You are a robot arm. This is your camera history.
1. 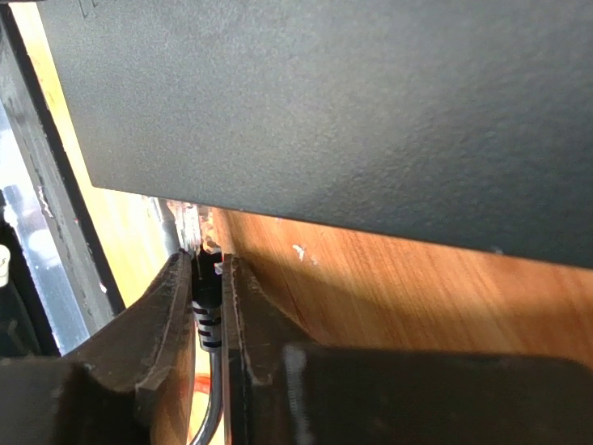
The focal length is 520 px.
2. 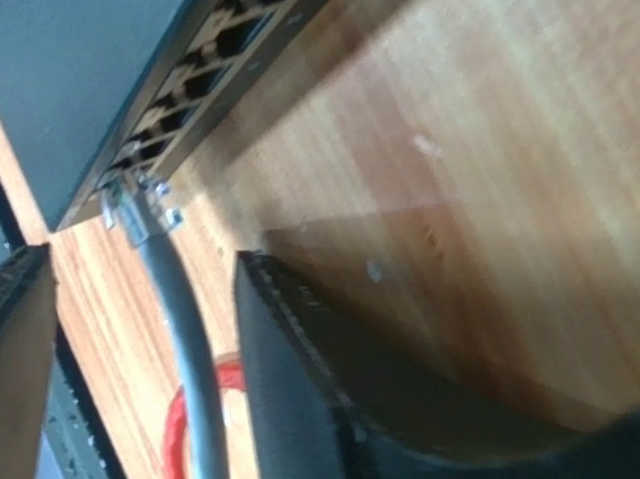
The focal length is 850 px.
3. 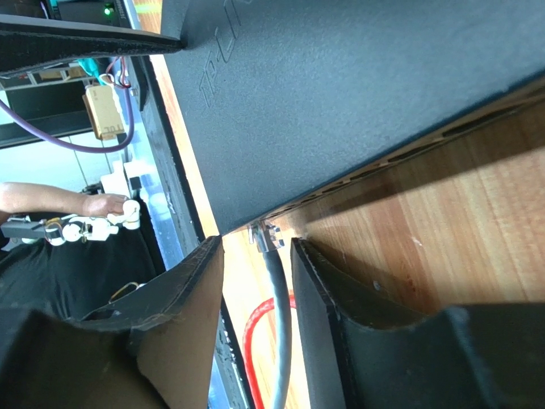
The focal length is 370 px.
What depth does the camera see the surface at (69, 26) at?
0.111 m
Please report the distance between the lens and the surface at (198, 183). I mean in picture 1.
0.108 m
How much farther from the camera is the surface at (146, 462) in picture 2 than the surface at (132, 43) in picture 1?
0.196 m
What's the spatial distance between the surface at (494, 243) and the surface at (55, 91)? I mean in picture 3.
5.185 m
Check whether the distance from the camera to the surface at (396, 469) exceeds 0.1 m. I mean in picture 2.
no
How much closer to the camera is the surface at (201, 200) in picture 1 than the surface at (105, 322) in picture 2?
0.160 m
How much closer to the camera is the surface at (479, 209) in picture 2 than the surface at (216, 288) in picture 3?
0.021 m
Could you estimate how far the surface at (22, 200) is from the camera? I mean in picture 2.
0.315 m
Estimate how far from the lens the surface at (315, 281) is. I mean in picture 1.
0.121 m
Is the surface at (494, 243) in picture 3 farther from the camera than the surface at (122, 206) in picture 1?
no
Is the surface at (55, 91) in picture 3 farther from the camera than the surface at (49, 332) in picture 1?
yes
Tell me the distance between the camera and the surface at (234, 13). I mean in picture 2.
0.089 m
